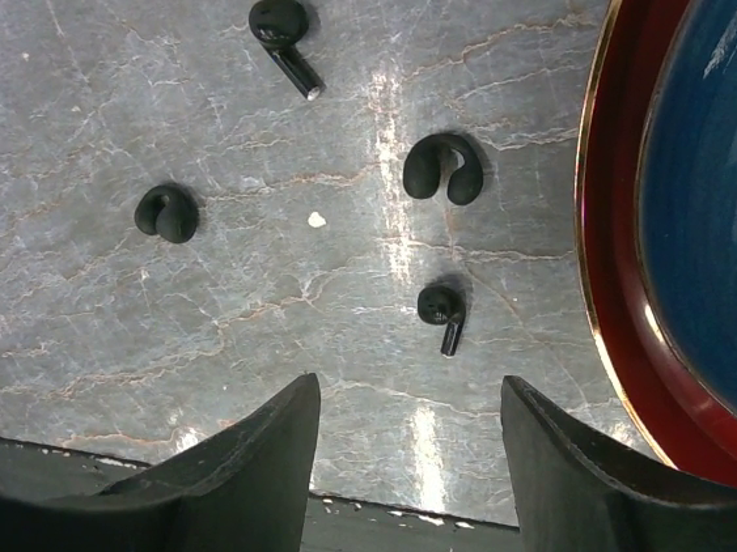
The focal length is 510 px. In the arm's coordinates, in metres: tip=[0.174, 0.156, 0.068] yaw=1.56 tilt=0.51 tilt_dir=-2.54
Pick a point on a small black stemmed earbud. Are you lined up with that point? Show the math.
Small black stemmed earbud: pixel (278, 20)
Going straight down, the gripper lands at: (450, 316)
Error right in the image ~ -0.058 m
Error up in the image ~ 0.098 m
Image right, in the arm's axes = (cos(yaw), sin(yaw)) = (cos(1.56), sin(1.56)) = (0.011, 1.000)
Image up, in the arm's axes = (-sin(yaw), cos(yaw)) = (-1.000, 0.011)
Move = error right * image right + error up * image up = -0.058 * (0.011, 1.000) + 0.098 * (-1.000, 0.011) = (-0.099, -0.057) m
Target = tip + move = (0.174, 0.156) + (-0.099, -0.057) = (0.075, 0.099) m
Length of the move = sqrt((-0.099)**2 + (-0.057)**2) = 0.114 m
Lined up (within 0.02 m)? 0.114 >= 0.02, so no
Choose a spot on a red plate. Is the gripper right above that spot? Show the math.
Red plate: pixel (697, 437)
Going straight down, the gripper lands at: (450, 316)
Error right in the image ~ 0.091 m
Error up in the image ~ -0.034 m
Image right, in the arm's axes = (cos(yaw), sin(yaw)) = (cos(1.56), sin(1.56)) = (0.011, 1.000)
Image up, in the arm's axes = (-sin(yaw), cos(yaw)) = (-1.000, 0.011)
Move = error right * image right + error up * image up = 0.091 * (0.011, 1.000) + (-0.034) * (-1.000, 0.011) = (0.035, 0.091) m
Target = tip + move = (0.174, 0.156) + (0.035, 0.091) = (0.209, 0.247) m
Length of the move = sqrt(0.035**2 + 0.091**2) = 0.097 m
Lined up (within 0.02 m)? 0.097 >= 0.02, so no
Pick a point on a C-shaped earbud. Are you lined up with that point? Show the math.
C-shaped earbud: pixel (423, 166)
Going straight down, the gripper lands at: (450, 316)
Error right in the image ~ -0.010 m
Error up in the image ~ 0.055 m
Image right, in the arm's axes = (cos(yaw), sin(yaw)) = (cos(1.56), sin(1.56)) = (0.011, 1.000)
Image up, in the arm's axes = (-sin(yaw), cos(yaw)) = (-1.000, 0.011)
Move = error right * image right + error up * image up = -0.010 * (0.011, 1.000) + 0.055 * (-1.000, 0.011) = (-0.055, -0.009) m
Target = tip + move = (0.174, 0.156) + (-0.055, -0.009) = (0.119, 0.147) m
Length of the move = sqrt((-0.055)**2 + (-0.009)**2) = 0.056 m
Lined up (within 0.02 m)? 0.056 >= 0.02, so no
